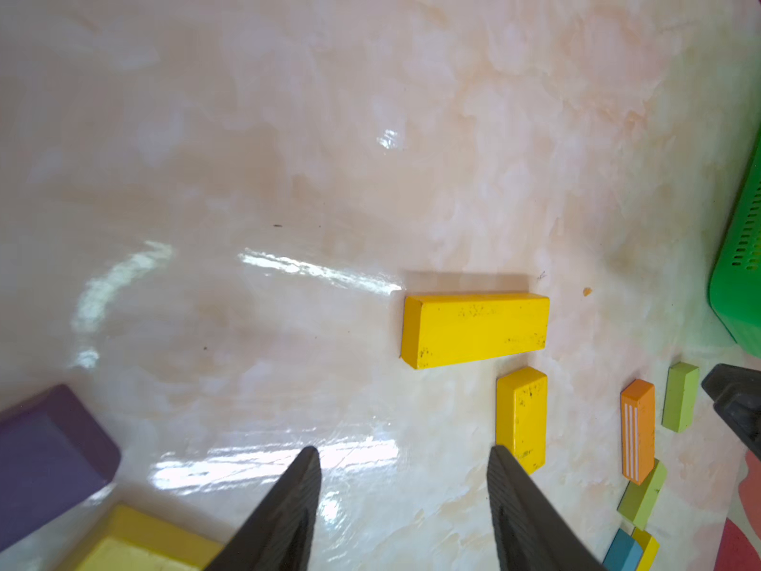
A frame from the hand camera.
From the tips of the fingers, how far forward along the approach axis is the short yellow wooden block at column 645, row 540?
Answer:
0.11 metres.
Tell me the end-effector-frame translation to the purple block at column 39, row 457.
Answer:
0.10 metres left / 0.01 metres up / 0.01 metres back.
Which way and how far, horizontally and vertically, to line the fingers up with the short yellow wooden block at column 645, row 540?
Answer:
0.24 metres right / 0.27 metres down.
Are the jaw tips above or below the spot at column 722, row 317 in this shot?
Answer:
Below.
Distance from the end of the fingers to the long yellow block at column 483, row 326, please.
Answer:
0.08 metres.
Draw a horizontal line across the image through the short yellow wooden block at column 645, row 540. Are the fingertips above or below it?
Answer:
Above.
